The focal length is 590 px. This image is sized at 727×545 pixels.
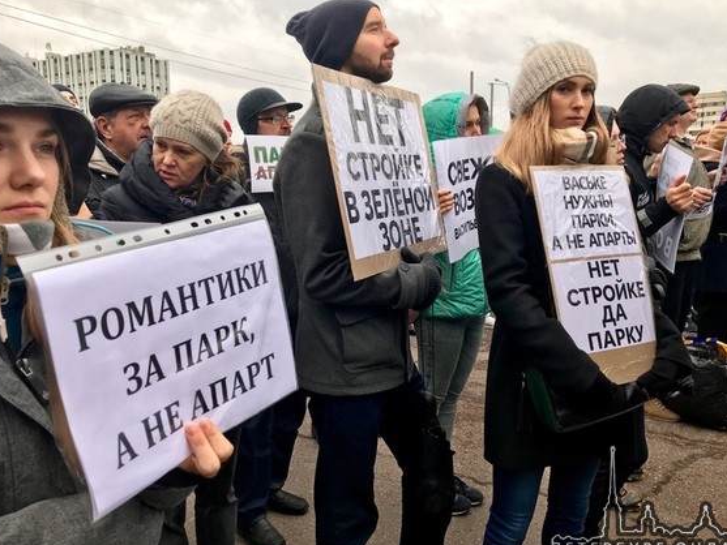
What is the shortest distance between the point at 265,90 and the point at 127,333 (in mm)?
3334

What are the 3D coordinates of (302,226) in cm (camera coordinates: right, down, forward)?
(-19, -15, 186)

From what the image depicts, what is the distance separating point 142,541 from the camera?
3.42ft

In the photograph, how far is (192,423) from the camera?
1052 mm

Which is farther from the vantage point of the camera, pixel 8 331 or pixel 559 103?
pixel 559 103

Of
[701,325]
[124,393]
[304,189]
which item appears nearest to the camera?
[124,393]

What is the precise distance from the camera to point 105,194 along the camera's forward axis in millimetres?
2433

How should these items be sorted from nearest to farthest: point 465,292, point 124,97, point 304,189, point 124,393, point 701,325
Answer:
point 124,393 < point 304,189 < point 465,292 < point 124,97 < point 701,325

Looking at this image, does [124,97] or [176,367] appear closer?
[176,367]

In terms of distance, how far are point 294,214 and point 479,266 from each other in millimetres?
1218

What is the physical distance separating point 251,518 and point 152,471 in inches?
75.6

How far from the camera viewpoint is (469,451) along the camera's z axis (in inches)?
143

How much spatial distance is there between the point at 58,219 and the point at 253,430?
5.60 feet

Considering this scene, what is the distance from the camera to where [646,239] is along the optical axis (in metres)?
3.17

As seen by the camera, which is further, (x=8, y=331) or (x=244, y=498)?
(x=244, y=498)

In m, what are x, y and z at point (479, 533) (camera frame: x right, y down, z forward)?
(0.54, 1.21, 2.74)

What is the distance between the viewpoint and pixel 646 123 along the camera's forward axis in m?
3.16

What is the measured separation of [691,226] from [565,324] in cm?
245

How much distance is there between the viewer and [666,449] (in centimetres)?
364

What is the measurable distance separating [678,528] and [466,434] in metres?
1.37

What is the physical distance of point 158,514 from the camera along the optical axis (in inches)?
42.7

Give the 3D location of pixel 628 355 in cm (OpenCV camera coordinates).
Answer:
(85, 26, 188)

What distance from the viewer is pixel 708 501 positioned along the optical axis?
120 inches
